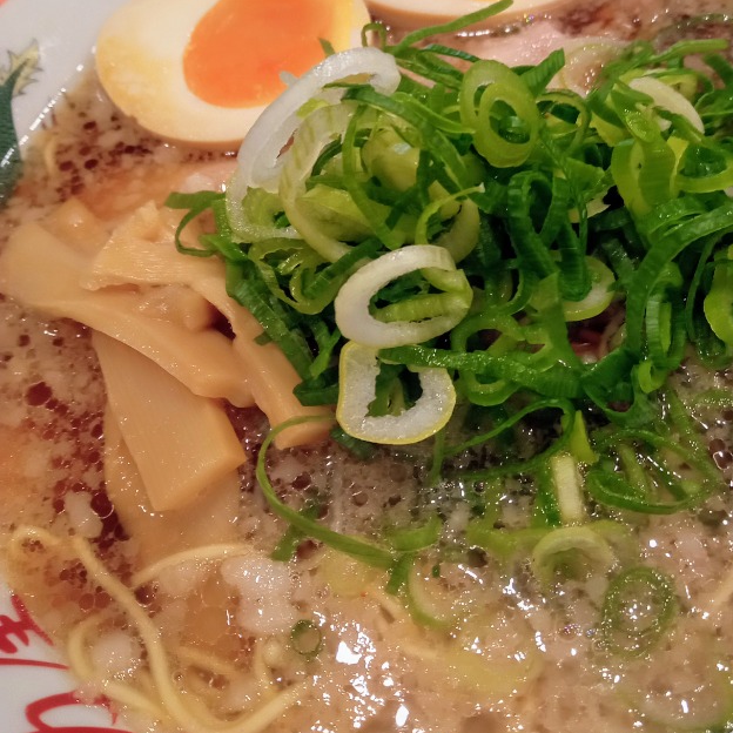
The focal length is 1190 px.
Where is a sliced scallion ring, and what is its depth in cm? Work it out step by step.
Location: (424, 304)
Opposite edges: (336, 318), (466, 281)
Size in pixels = sqrt((466 - 336)^2 + (318 - 281)^2) = 135 px
True size: about 1.8 cm
Distance from the camera = focal length * true size / size in pixels = 1190 * 1.8 / 135 = 15.9 cm
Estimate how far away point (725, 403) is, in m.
0.169
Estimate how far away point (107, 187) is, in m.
0.209
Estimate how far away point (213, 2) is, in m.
0.217
